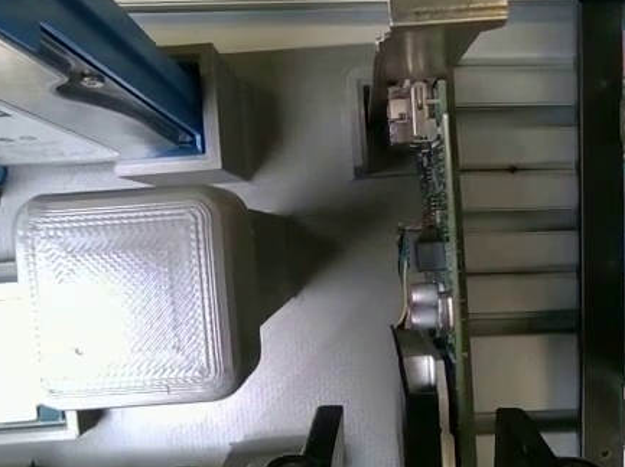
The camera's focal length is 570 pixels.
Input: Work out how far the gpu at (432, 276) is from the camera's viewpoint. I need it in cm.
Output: It's about 14.3 centimeters away.
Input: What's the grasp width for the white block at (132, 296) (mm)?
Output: 29 millimeters, roughly.
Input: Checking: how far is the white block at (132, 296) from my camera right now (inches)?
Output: Depth: 2.8 inches.
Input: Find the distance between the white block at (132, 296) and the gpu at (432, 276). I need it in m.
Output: Close to 0.084 meters.
